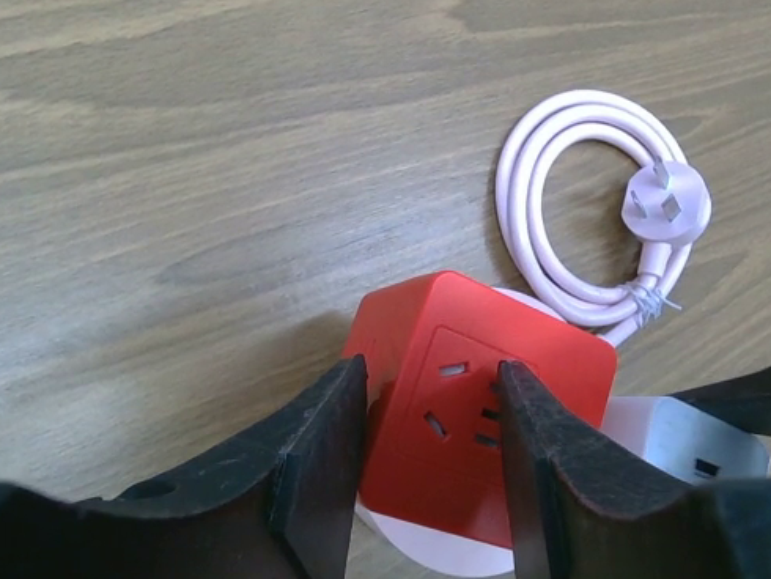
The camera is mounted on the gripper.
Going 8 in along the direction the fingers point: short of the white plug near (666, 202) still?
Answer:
nope
